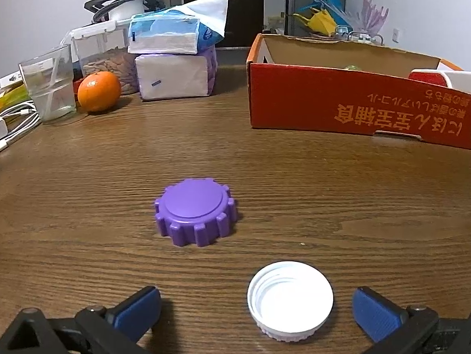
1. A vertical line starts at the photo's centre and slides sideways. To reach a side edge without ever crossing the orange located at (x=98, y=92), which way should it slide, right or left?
right
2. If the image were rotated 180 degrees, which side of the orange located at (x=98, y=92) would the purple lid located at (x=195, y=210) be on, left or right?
left
